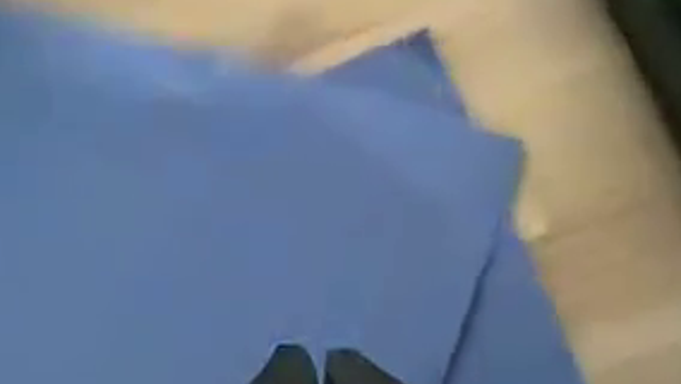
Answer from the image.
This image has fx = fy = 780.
<question>Let me know the depth of the spot at (x=281, y=200).</question>
<answer>It's about 27.2 centimetres away.</answer>
<question>Tell me the distance from the camera to the spot at (x=1, y=82).</question>
<answer>Roughly 30.4 centimetres from the viewpoint.</answer>
<question>I want to know how far the spot at (x=679, y=51) is from the camera.</question>
<answer>25.6 centimetres.</answer>
<question>What is the distance between the spot at (x=358, y=34) and the spot at (x=1, y=82), measured point to point?</question>
<answer>Looks like 14.4 centimetres.</answer>
<question>Now find how far the spot at (x=281, y=200) is from the spot at (x=679, y=51).</question>
<answer>It comes to 13.3 centimetres.</answer>
<question>The spot at (x=22, y=58) to the spot at (x=193, y=229), how far?</question>
<answer>Looks like 10.6 centimetres.</answer>
<question>Find the distance between the spot at (x=193, y=229) and the camera.</question>
<answer>27.3 centimetres.</answer>
